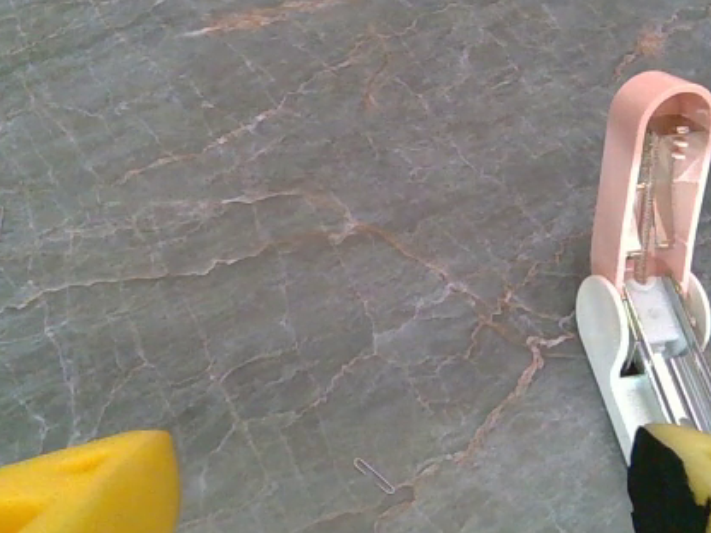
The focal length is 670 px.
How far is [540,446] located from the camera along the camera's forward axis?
0.180 m

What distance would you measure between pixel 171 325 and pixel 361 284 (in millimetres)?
55

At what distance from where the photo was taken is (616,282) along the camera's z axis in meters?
0.175

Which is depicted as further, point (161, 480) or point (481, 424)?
point (481, 424)

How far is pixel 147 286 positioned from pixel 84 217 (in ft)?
0.104

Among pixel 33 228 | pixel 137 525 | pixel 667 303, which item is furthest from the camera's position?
pixel 33 228

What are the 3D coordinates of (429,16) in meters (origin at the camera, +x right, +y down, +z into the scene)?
(0.030, -0.101, 0.263)

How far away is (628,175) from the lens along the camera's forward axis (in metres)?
0.161

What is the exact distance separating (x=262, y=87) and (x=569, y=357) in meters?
0.138

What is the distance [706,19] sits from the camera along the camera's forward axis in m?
0.276

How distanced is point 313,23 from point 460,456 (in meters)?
0.170

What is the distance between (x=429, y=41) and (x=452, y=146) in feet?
0.173

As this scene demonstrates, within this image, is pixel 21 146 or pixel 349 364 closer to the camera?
pixel 349 364

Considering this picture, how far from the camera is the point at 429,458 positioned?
0.177m

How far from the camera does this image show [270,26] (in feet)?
0.832

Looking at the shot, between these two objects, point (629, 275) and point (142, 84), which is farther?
point (142, 84)

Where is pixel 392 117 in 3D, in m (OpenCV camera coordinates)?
(0.013, -0.053, 0.235)

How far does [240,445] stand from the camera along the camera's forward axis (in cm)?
17.6

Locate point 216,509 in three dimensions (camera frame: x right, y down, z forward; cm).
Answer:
(-3.3, 5.8, 16.8)

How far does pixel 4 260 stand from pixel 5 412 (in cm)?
4.6

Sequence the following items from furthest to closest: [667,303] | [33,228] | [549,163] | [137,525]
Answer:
[549,163], [33,228], [667,303], [137,525]

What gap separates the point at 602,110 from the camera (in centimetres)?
24.3

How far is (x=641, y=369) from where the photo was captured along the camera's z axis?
17.7 centimetres
